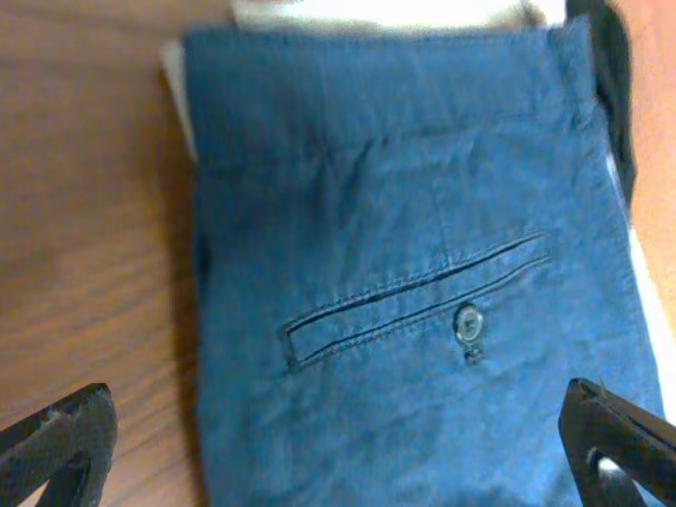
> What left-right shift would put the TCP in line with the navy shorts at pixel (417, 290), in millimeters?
30 right
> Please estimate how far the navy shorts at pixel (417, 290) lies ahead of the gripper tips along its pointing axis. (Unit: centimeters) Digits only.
7.6
